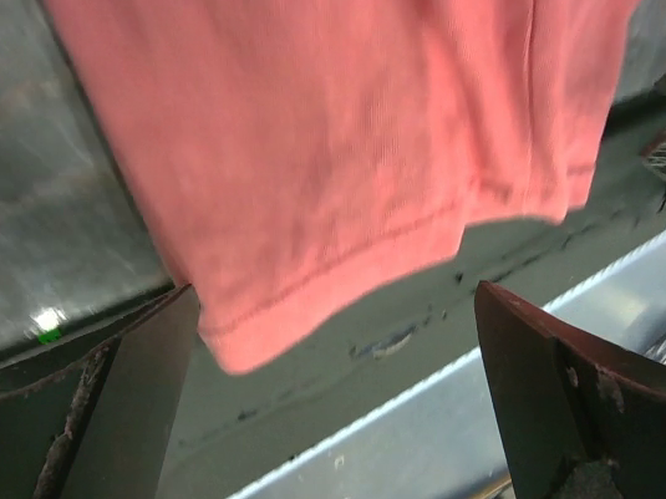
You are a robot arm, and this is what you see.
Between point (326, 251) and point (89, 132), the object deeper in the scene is point (326, 251).
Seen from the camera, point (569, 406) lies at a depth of 3.5 in.
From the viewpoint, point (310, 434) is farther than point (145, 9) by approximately 5.6 in.
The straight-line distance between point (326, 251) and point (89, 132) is 3.2 in.
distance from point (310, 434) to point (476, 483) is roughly 10.4 in
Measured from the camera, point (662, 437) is 2.5 in away.
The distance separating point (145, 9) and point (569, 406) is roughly 4.8 in.
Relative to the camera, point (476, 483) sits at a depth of 17.5 in.
